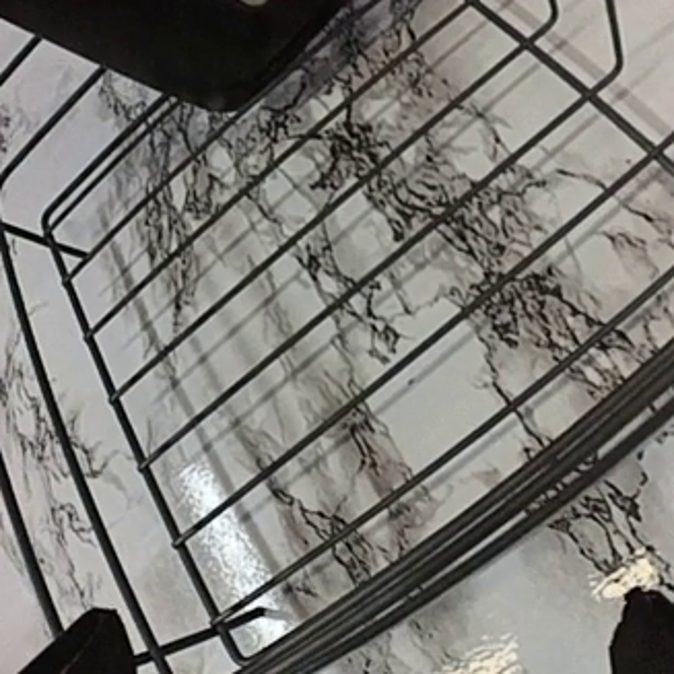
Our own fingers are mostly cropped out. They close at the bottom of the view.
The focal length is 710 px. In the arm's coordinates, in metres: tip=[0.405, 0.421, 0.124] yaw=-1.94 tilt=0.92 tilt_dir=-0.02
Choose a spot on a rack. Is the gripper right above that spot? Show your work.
Rack: at (190, 229)
Spot straight below the gripper: (526, 594)
Error right in the image ≈ -0.125 m
Error up in the image ≈ 0.140 m
Image right, in the arm's axes = (cos(yaw), sin(yaw)) = (cos(-1.94), sin(-1.94)) = (-0.361, -0.933)
Image up, in the arm's axes = (-sin(yaw), cos(yaw)) = (0.933, -0.361)
Move = error right × image right + error up × image up = -0.125 × (-0.361, -0.933) + 0.140 × (0.933, -0.361) = (0.176, 0.066) m
New position = tip + move = (0.405, 0.421) + (0.176, 0.066) = (0.581, 0.487) m
Length of the move = √(0.176² + 0.066²) = 0.188 m
Lined up (within 0.02 m)? 0.188 ≥ 0.02, so no
